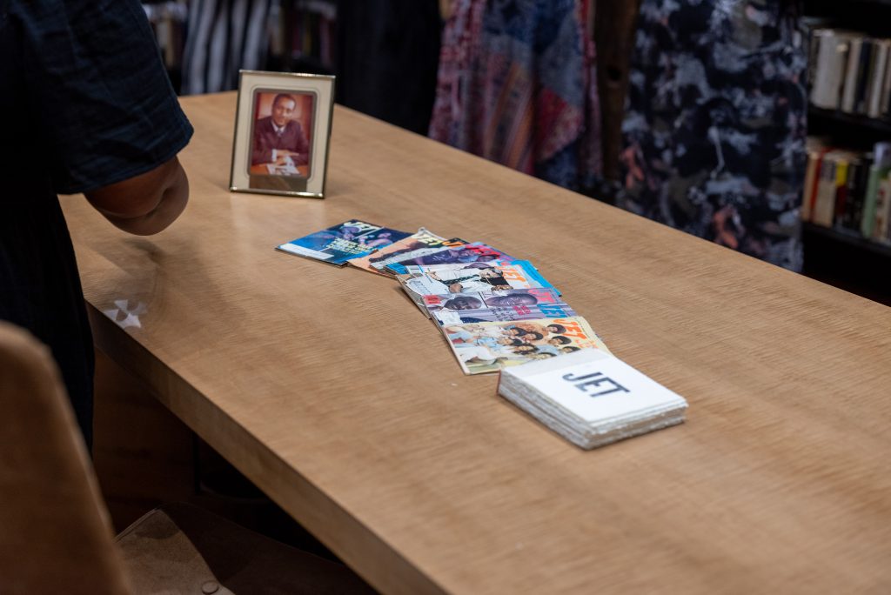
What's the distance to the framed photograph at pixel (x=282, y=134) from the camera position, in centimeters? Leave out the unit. 248
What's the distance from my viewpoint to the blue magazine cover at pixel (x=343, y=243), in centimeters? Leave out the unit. 227
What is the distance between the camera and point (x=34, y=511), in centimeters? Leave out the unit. 143
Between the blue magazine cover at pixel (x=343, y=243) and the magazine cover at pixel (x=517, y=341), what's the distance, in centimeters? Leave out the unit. 40
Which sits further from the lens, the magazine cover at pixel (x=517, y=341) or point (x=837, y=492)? magazine cover at pixel (x=517, y=341)
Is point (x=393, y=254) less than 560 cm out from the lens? yes
